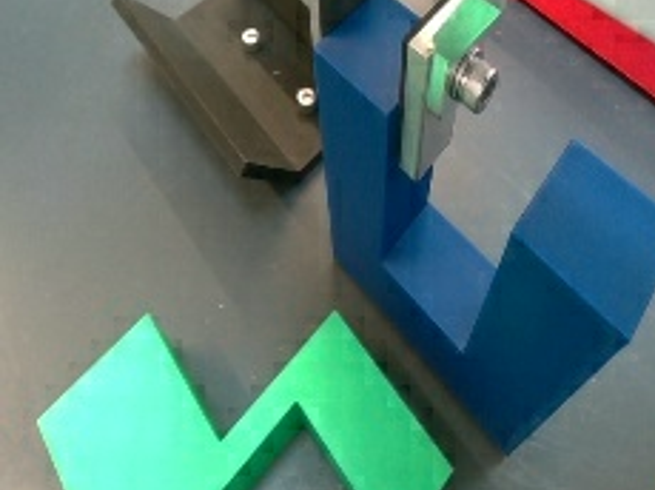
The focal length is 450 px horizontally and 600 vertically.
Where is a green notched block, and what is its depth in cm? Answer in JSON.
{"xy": [149, 480], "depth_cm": 15.0}
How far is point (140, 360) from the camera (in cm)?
16.7
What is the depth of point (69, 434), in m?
0.156
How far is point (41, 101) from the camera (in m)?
0.257
